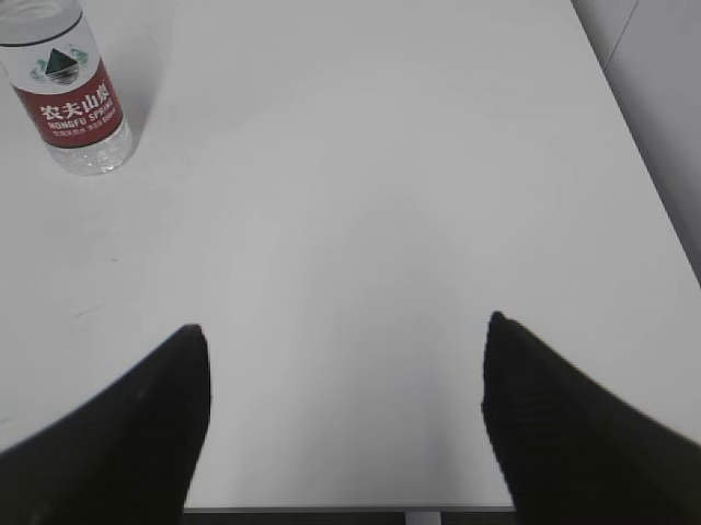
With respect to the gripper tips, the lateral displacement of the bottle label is nineteen centimetres left.
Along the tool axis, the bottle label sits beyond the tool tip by twenty-eight centimetres.
